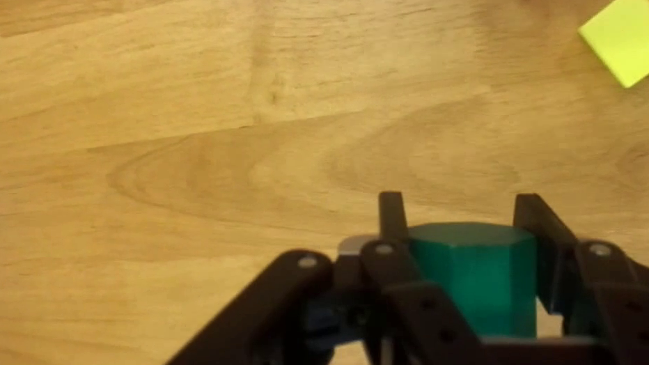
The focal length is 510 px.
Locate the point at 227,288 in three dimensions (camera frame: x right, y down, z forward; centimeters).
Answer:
(-5.9, 6.4, 32.0)

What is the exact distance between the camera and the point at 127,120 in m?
0.323

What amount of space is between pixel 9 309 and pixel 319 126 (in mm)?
262

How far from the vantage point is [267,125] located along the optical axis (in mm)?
295

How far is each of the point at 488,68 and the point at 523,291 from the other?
0.479 feet

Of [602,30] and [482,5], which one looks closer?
[602,30]

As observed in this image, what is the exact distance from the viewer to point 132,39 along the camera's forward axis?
0.313 metres

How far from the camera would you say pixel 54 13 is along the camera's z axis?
0.327 m

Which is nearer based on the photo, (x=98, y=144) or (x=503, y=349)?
(x=503, y=349)

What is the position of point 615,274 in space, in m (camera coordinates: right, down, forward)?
(0.066, 0.021, 0.111)

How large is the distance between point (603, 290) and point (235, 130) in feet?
0.773

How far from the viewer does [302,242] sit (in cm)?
30.0

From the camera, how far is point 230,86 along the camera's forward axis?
0.299 meters

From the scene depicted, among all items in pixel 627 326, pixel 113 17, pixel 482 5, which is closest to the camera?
pixel 627 326

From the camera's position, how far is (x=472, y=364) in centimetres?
7.8

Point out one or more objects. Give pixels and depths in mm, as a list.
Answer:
- green block (486, 283): 136 mm

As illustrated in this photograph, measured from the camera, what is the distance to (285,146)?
29.3 cm

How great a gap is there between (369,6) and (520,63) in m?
0.084
